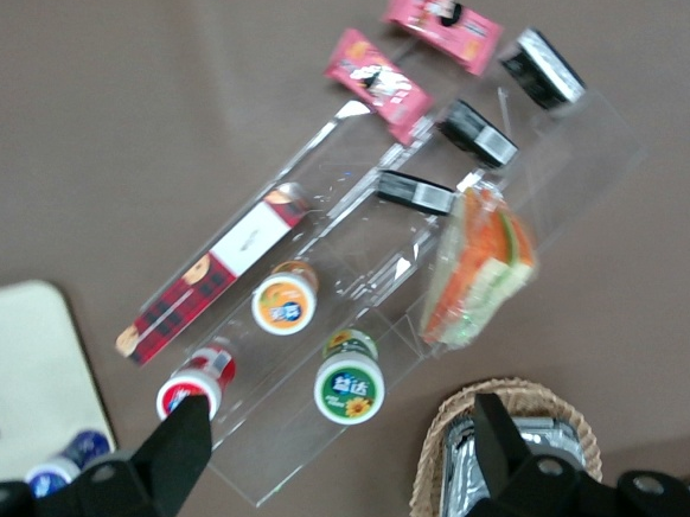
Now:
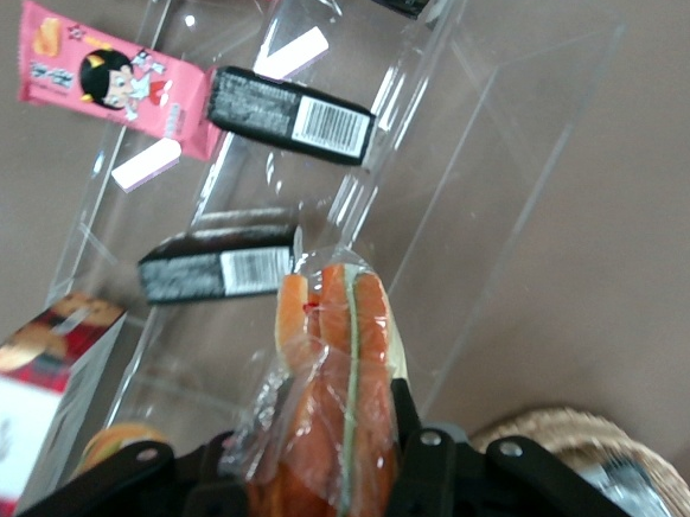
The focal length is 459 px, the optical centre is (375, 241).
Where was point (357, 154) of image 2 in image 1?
[504, 163]
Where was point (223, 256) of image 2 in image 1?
[419, 184]
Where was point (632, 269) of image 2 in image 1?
[611, 311]
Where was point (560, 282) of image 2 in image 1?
[563, 300]
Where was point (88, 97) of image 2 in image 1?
[364, 85]
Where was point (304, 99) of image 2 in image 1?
[488, 127]
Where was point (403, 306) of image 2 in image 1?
hidden
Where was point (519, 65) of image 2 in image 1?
[585, 159]
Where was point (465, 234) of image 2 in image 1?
hidden
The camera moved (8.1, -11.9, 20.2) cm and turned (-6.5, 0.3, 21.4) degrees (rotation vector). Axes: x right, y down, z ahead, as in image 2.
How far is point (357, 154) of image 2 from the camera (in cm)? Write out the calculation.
Match in image 1: (504, 163)
Lens distortion: small
Without the rotation = (504, 163) rotated by (6.5, -0.3, -21.4) degrees = (457, 66)
Disparity in x = 457 - 357 = 100 px
Pixels from centre = 457 - 375 = 82 px
Depth = (focal length * move right - pixels from centre * move ahead) / disparity = (459 * 8.1 - 82 * 20.2) / 100 = (3717.9 - 1656.4) / 100 = 2061.5 / 100 = 20.6 cm
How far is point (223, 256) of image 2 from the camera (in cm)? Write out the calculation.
Match in image 1: (419, 184)
Lens distortion: small
Without the rotation = (419, 184) rotated by (6.5, -0.3, -21.4) degrees = (383, 119)
Disparity in x = 383 - 223 = 160 px
Pixels from centre = 383 - 375 = 8 px
Depth = (focal length * move right - pixels from centre * move ahead) / disparity = (459 * 8.1 - 8 * 20.2) / 160 = (3717.9 - 161.6) / 160 = 3556.3 / 160 = 22.2 cm
